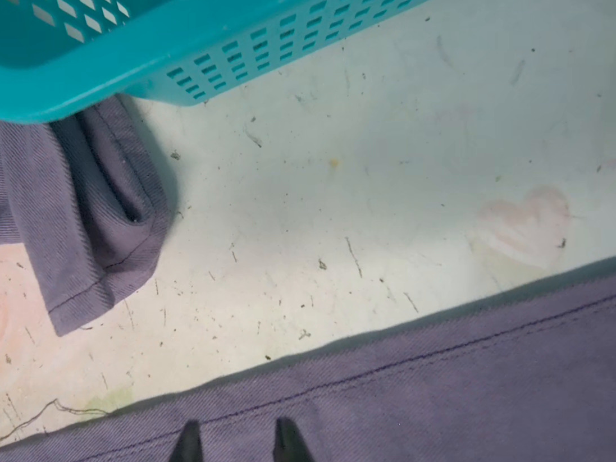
the spot at pixel (x=316, y=386) z distance from camera:
7.2 inches
the spot at pixel (x=100, y=197) camera distance:
6.1 inches
the spot at pixel (x=337, y=158) z-depth:
7.4 inches
